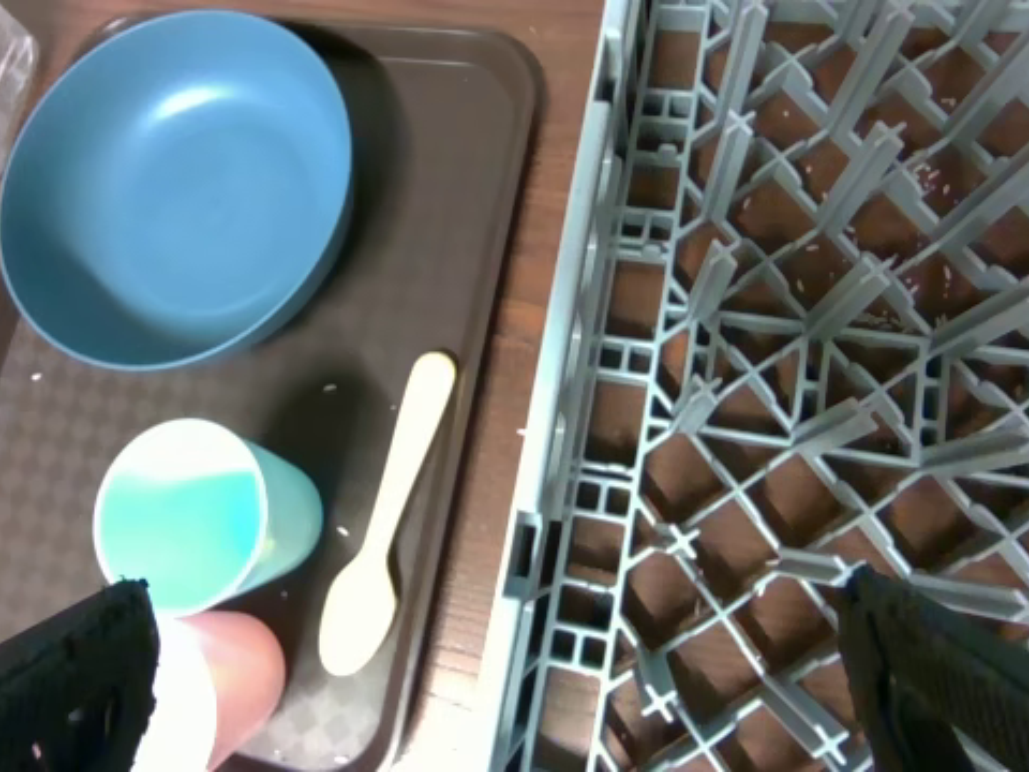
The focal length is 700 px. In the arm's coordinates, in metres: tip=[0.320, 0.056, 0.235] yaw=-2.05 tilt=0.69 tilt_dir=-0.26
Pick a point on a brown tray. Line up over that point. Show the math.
Brown tray: pixel (440, 84)
Spot straight below the gripper: (577, 581)
Offset right in the picture ~ -0.070 m
Offset up in the picture ~ 0.271 m
Picture right, in the arm's axes = (cos(yaw), sin(yaw)) = (cos(-2.05), sin(-2.05)) = (-0.461, -0.887)
Picture up, in the arm's axes = (-sin(yaw), cos(yaw)) = (0.887, -0.461)
Move = offset right * picture right + offset up * picture up = -0.070 * (-0.461, -0.887) + 0.271 * (0.887, -0.461) = (0.273, -0.063) m
New position = tip + move = (0.320, 0.056) + (0.273, -0.063) = (0.593, -0.007) m
Length of the move = sqrt(0.273**2 + (-0.063)**2) = 0.280 m
Lined up already (within 0.02 m)? 0.280 >= 0.02, so no
